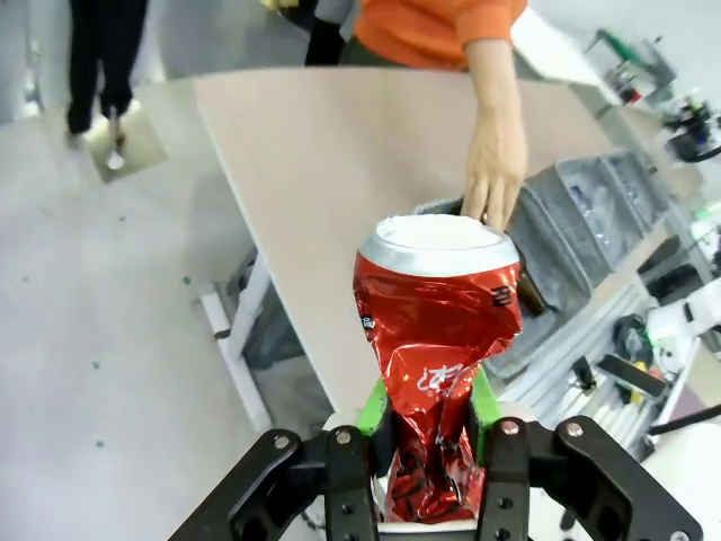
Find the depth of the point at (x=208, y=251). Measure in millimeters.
1371
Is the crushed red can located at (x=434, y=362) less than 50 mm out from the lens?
no
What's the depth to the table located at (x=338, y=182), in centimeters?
55.6
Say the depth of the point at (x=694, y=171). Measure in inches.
82.1
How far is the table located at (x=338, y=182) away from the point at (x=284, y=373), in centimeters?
87.2
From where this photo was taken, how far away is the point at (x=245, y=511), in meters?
0.083
